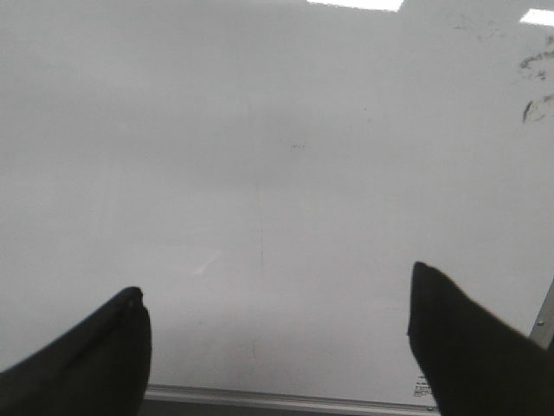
Depth to point (96, 302), please. [mm] Answer: 369 millimeters
Check whether the distance from the camera to point (377, 32) is below 700 millimeters. True or false? Answer: true
the depth at point (153, 91)? [mm] Answer: 295 millimeters
What's the straight distance from point (96, 302) over to point (428, 40)? [mm] Answer: 330 millimeters
Distance from camera to point (428, 40): does it exceed 200 millimeters? True or false? Answer: true
